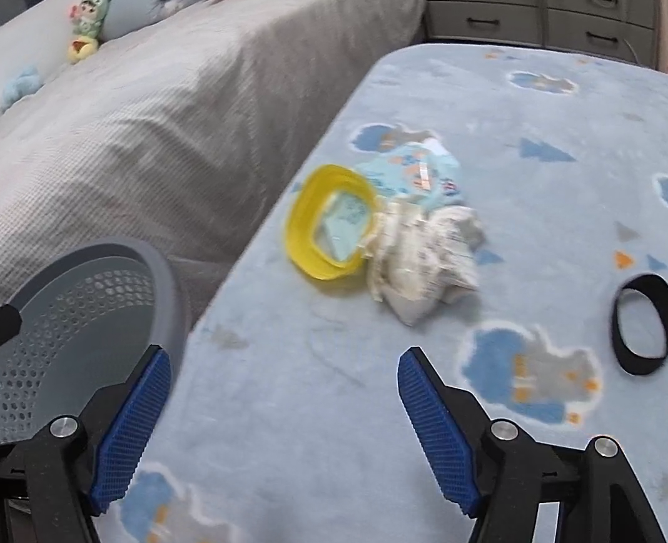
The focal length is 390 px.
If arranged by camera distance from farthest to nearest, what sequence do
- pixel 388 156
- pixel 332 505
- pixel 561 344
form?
1. pixel 388 156
2. pixel 561 344
3. pixel 332 505

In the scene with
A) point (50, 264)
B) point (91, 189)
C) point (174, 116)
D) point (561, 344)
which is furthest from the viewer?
point (174, 116)

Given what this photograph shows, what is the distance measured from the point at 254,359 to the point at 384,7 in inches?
42.79

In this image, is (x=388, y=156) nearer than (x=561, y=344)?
No

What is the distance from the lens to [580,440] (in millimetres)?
155

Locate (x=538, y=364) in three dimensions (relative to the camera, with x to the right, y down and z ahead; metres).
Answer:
(0.115, 0.052, 0.189)

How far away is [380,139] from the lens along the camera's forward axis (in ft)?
1.148

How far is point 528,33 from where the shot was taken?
43.17 inches

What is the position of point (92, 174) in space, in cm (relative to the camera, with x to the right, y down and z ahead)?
(-30.1, -12.1, 40.3)

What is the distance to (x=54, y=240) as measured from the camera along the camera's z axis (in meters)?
0.374

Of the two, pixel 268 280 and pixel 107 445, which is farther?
pixel 268 280

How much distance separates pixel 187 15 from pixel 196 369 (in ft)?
4.017

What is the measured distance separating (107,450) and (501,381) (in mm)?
187

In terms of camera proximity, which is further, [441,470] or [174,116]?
[174,116]

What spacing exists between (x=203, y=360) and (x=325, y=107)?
2.270 feet

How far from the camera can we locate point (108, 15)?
3.871ft

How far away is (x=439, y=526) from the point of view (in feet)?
0.491

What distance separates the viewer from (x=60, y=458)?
0.056 meters

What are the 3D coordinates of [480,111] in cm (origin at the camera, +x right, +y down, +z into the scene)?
(15.4, -16.0, 34.9)

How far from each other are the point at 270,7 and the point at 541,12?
103.0cm

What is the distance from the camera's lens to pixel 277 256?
0.281 metres

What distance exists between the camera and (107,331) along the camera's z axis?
1.298ft

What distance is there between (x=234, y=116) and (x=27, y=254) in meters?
0.387
